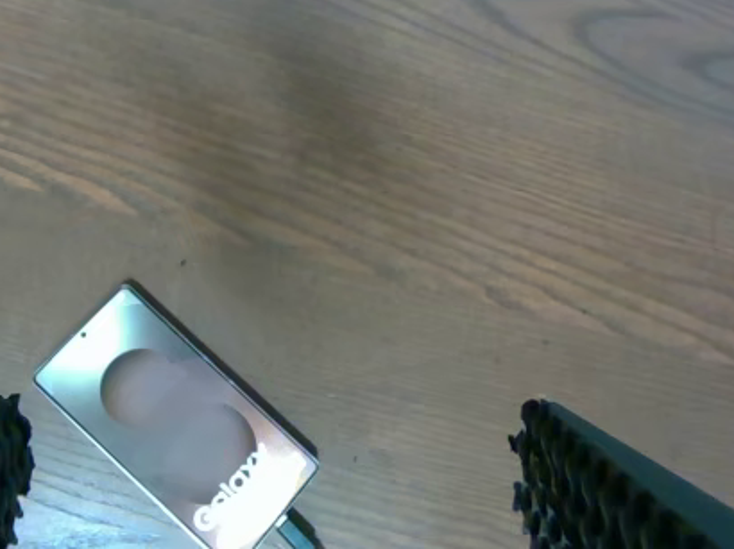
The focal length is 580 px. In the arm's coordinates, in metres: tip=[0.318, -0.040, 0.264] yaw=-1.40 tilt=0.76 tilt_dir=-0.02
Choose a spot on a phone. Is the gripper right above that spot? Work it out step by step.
Phone: at (192, 433)
Spot straight below the gripper: (203, 408)
Error right in the picture ≈ -0.006 m
Error up in the picture ≈ -0.014 m
Picture right, in the arm's axes = (cos(yaw), sin(yaw)) = (cos(-1.40), sin(-1.40)) = (0.170, -0.985)
Picture up, in the arm's axes = (-sin(yaw), cos(yaw)) = (0.985, 0.170)
Move = error right × picture right + error up × picture up = -0.006 × (0.170, -0.985) + (-0.014) × (0.985, 0.170) = (-0.015, 0.004) m
New position = tip + move = (0.318, -0.040) + (-0.015, 0.004) = (0.303, -0.036) m
Length of the move = √((-0.015)² + 0.004²) = 0.016 m
Lined up (within 0.02 m)? 0.016 < 0.02, so yes
